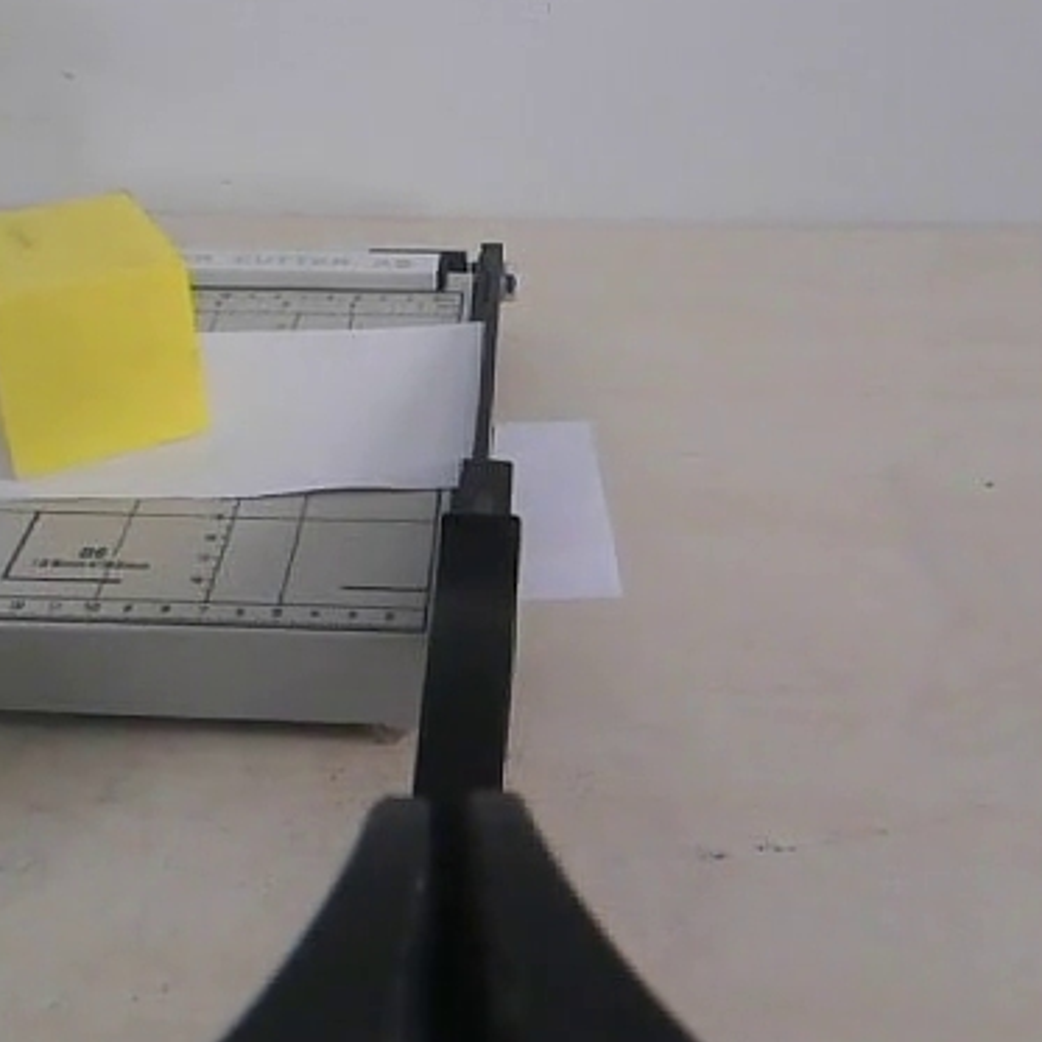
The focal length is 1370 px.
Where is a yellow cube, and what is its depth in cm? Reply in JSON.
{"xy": [76, 311], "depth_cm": 40.0}
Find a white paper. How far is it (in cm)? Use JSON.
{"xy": [565, 548], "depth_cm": 45.1}
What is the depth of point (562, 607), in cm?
42.6
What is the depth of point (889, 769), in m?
0.369
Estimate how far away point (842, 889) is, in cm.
33.7
